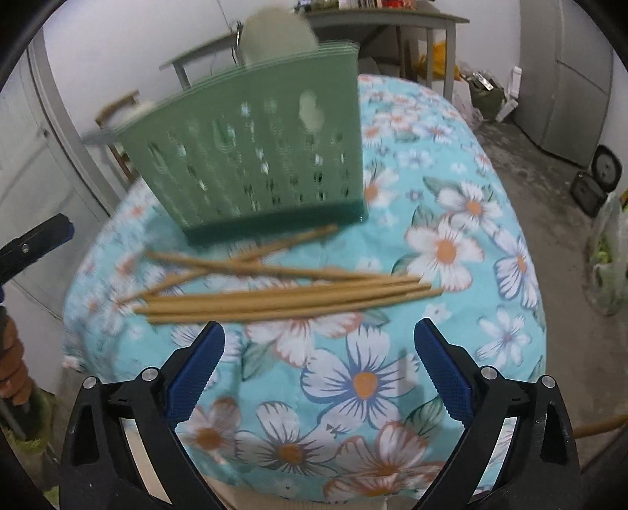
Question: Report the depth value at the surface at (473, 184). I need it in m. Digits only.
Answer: 0.202

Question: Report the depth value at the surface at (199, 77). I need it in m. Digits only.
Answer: 1.305

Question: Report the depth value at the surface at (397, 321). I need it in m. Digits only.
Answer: 0.145

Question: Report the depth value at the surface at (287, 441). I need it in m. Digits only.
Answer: 0.116

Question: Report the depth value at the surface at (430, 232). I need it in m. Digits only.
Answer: 0.181

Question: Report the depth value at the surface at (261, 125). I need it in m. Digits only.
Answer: 0.134

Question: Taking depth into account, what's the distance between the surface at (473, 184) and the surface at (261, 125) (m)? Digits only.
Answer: 0.205

